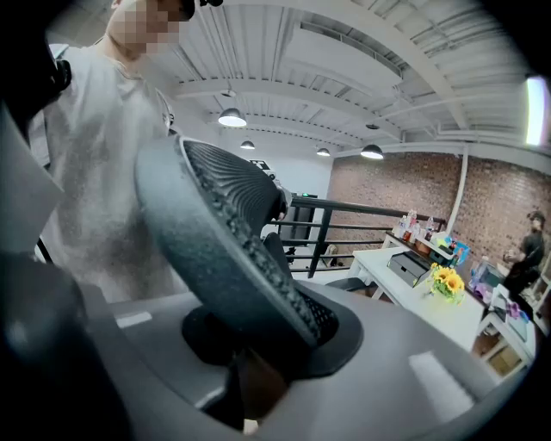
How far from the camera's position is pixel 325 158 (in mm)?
5956

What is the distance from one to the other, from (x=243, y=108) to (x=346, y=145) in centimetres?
474.5

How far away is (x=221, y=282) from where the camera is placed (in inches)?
2.49

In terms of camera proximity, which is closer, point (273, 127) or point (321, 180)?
point (273, 127)

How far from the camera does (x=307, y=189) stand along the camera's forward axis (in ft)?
21.473

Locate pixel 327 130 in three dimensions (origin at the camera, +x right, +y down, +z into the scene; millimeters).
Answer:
(1798, -3106, 3965)

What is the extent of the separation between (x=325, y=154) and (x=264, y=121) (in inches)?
103.18

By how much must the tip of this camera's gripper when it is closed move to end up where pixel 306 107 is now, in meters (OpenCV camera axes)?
(0.788, -2.942, 2.655)

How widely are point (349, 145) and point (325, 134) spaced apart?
1.877 metres

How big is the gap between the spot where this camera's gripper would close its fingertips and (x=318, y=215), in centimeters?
769.0

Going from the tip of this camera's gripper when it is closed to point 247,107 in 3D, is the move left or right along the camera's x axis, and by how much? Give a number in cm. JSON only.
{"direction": "left", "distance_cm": 84.6}

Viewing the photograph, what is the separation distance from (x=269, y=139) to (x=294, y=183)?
2405mm

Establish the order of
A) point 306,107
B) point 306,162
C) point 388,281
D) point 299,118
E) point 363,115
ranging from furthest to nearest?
point 306,162 > point 299,118 > point 306,107 > point 363,115 > point 388,281

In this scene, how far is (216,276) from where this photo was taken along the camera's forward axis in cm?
6.3

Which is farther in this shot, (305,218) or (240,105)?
(305,218)

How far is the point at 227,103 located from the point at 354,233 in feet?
19.918

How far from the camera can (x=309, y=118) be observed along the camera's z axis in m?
3.415

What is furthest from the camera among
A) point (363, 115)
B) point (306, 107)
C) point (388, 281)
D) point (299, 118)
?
point (299, 118)

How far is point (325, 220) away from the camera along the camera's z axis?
1.164 metres

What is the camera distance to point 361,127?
318.2cm

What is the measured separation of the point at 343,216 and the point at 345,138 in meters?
3.207

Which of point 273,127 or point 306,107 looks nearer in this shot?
point 306,107

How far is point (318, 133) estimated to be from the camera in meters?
4.009

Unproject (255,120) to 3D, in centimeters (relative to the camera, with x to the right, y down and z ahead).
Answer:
(-71.2, -320.6, 367.0)

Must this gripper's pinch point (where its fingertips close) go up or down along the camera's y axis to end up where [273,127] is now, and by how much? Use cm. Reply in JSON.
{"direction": "up", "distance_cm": 309.3}

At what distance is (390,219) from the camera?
3.102m

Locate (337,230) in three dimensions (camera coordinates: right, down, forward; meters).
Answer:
(2.803, 0.589, 5.757)
